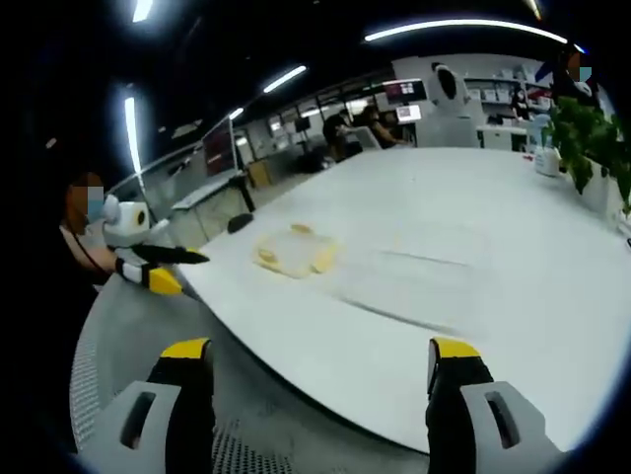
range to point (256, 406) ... 15.9 cm
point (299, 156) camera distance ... 486.1 cm
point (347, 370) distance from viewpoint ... 17.6 cm
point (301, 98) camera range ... 422.5 cm
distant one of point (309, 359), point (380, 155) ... point (380, 155)
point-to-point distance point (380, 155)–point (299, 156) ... 425.5 cm
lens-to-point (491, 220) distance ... 29.1 cm
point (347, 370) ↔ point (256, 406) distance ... 10.2 cm
